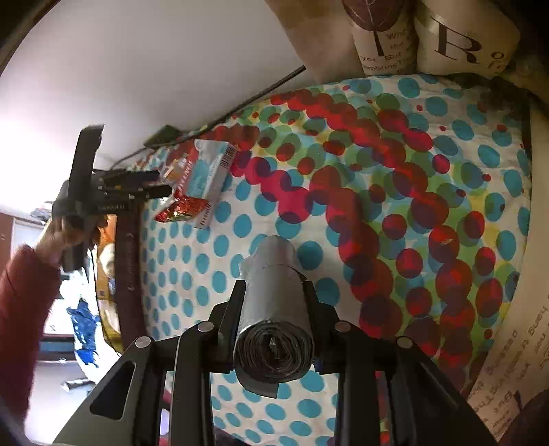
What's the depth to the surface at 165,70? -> Roughly 7.0 inches
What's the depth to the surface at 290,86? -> Roughly 8.4 inches
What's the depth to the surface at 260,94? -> Roughly 8.9 inches
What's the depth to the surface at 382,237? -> Roughly 5.7 inches
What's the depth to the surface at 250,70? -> Roughly 7.6 inches
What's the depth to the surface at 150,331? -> Roughly 11.0 inches
